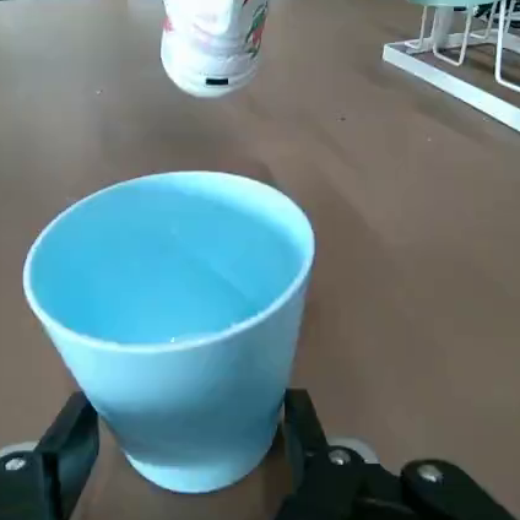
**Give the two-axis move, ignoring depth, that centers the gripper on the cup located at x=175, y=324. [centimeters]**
0.8 cm left, 2.0 cm up.

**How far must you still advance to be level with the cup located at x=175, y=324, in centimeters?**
2.8 cm.

